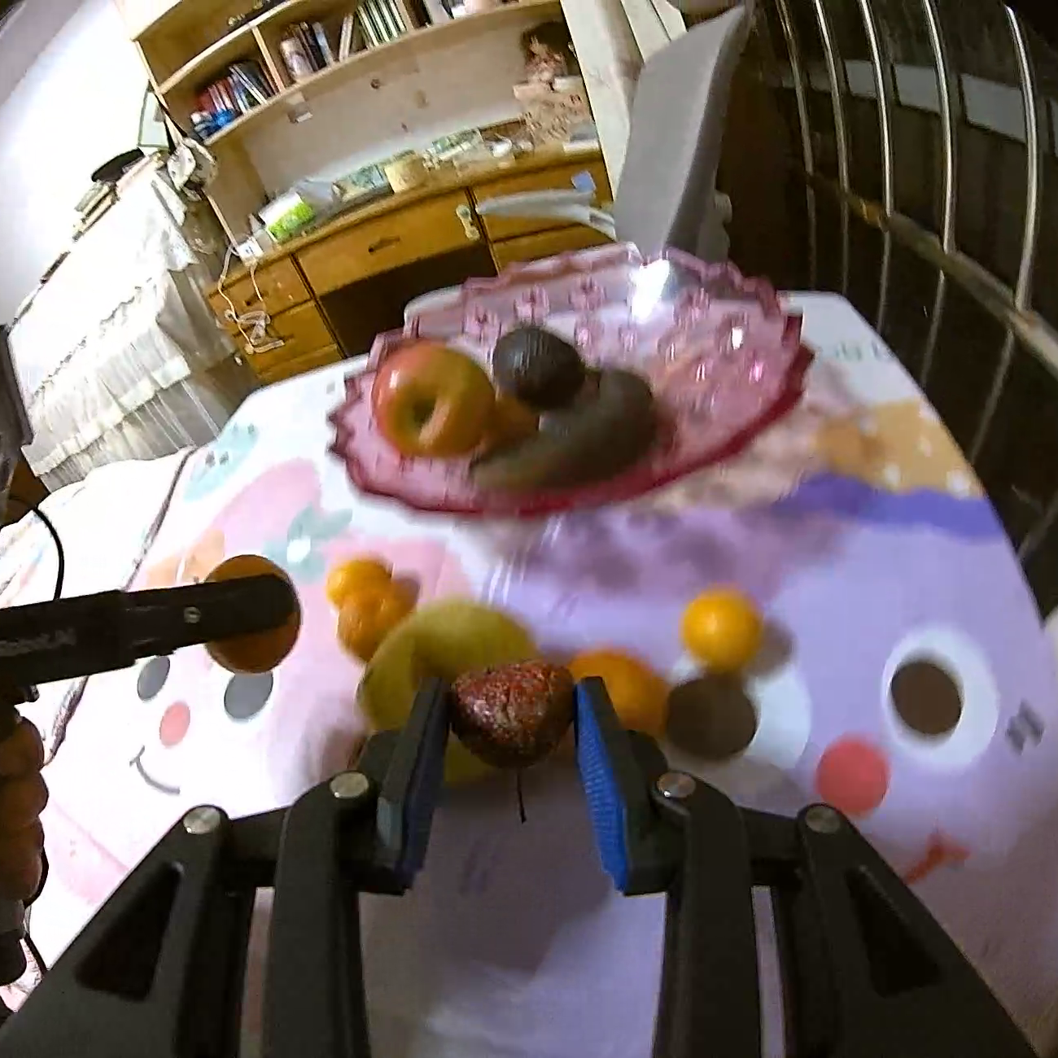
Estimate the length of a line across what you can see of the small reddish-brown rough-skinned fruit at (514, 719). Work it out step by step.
Physical size ≈ 2.5 cm
Edges: (506, 664), (521, 768)
Apparent size = √((521 − 506)² + (768 − 664)²) = 105 px
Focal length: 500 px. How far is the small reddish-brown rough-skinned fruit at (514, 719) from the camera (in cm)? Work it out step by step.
Distance from the camera = focal length × physical size / apparent size = 500 × 2.5 / 105 = 11.9 cm
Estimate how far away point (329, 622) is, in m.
0.268
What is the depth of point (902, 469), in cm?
21.6
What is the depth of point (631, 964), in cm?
13.0
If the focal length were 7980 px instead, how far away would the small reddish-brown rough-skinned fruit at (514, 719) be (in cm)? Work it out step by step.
Distance from the camera = focal length × physical size / apparent size = 7980 × 2.5 / 105 = 190.0 cm
